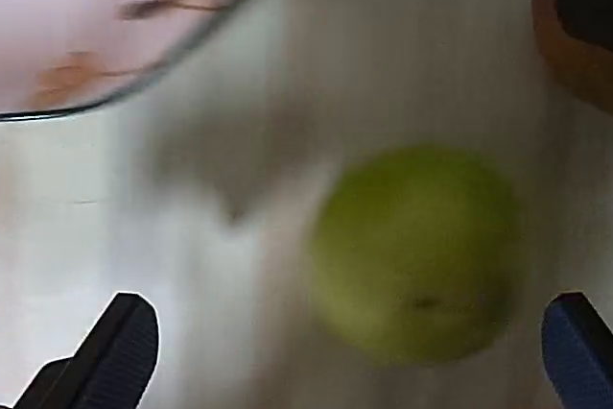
**Turned upside down by a half turn, would the image show the green apple at (414, 239) in its left half? Return JSON.**
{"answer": "yes"}

**Turning the camera which way, right or left, would fail to move the patterned plate at (25, 26) toward the centre of the frame? Return JSON.**
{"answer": "right"}

